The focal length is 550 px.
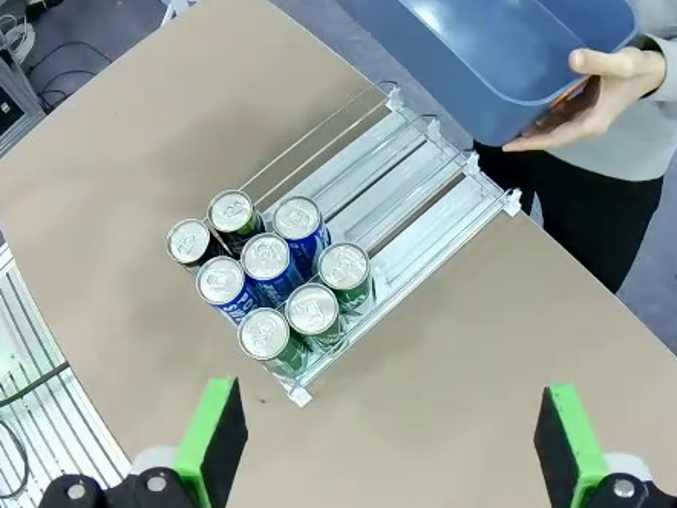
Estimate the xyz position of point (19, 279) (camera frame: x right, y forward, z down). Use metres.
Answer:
(-0.590, 0.901, 0.049)

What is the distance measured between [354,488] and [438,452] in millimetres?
107

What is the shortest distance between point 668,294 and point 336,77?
4.316ft

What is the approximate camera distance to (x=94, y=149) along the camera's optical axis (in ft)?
2.676

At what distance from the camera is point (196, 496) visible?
106 millimetres

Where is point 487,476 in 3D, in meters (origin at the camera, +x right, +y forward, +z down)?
(0.169, 0.587, 0.260)

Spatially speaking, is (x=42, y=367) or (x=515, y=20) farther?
(x=42, y=367)

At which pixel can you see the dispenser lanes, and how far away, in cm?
(406, 175), 72.7 cm

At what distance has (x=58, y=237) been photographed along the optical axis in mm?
768

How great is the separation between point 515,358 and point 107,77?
78.6cm

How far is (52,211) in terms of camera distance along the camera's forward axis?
2.573ft

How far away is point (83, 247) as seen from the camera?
0.756m

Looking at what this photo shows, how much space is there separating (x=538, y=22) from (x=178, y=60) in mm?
597

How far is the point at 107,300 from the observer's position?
0.721m

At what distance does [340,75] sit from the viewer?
807mm

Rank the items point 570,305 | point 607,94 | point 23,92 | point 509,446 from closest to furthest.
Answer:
point 607,94, point 509,446, point 570,305, point 23,92

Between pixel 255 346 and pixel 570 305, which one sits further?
pixel 570 305

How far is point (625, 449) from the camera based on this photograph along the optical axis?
0.575 metres
